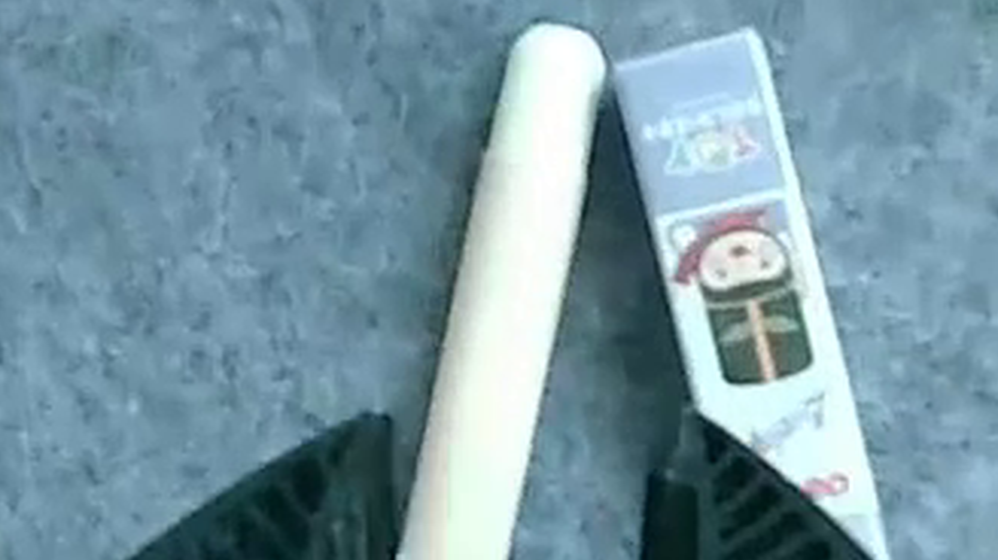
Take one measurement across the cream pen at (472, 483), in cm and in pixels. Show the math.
Actual size ≈ 1.2 cm
Edges: (418, 472), (522, 494)
Size in the image = √((522 - 418)² + (494 - 472)²) = 106 px
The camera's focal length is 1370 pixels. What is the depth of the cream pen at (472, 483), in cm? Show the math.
Distance from the camera = focal length × actual size / size in the image = 1370 × 1.2 / 106 = 15.5 cm
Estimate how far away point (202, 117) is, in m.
0.172
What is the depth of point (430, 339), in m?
0.166
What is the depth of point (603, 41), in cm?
16.5
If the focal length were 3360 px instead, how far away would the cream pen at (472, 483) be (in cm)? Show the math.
Distance from the camera = focal length × actual size / size in the image = 3360 × 1.2 / 106 = 38.0 cm
